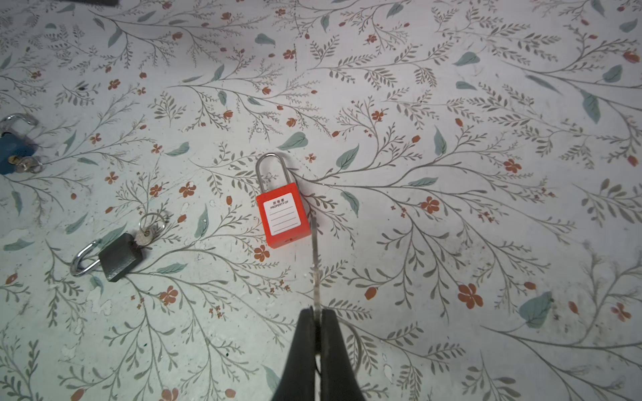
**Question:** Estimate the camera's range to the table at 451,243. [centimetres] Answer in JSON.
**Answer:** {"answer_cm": 19.9}

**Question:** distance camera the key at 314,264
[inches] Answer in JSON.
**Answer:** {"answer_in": 7.7}

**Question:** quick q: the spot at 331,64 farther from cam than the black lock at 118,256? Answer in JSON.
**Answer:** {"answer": true}

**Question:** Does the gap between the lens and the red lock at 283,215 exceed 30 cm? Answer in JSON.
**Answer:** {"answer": false}

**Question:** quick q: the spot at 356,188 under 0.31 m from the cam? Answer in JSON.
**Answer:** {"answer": true}

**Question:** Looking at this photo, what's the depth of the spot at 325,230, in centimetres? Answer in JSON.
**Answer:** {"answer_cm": 21.1}

